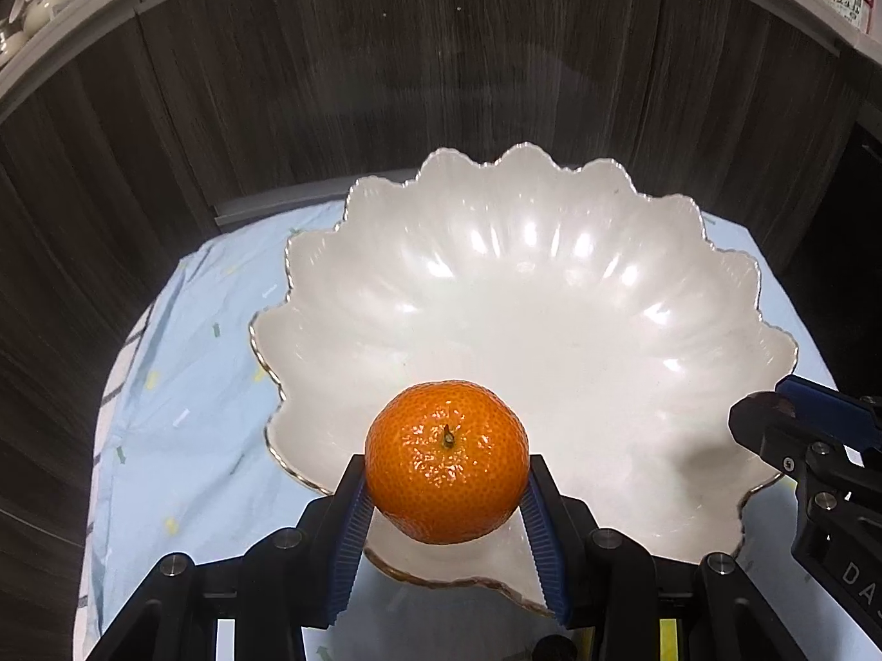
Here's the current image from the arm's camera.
the white scalloped bowl z distance from camera - 26.5 centimeters.
shallower of the small dark fruit and the light blue cloth - The small dark fruit.
width (the orange mandarin) - 4.3 centimeters.
the white scalloped bowl at (515, 287) ↔ the small dark fruit at (554, 653) distance - 22.2 centimeters.
